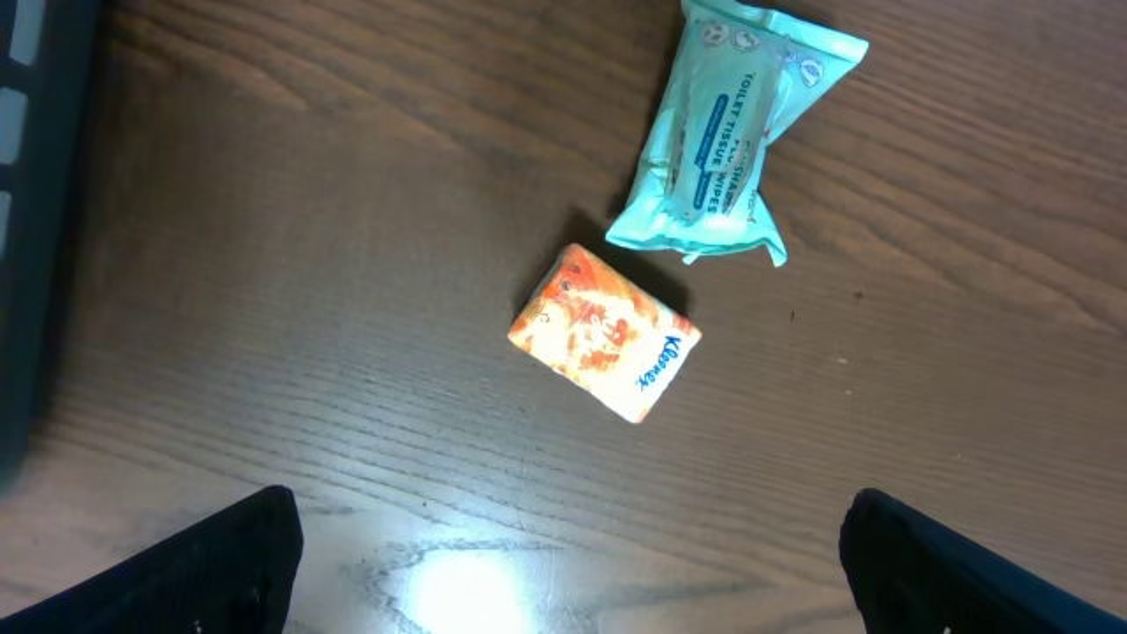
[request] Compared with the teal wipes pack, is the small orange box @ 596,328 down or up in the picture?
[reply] down
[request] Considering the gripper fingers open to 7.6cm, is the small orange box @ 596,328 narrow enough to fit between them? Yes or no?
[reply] yes
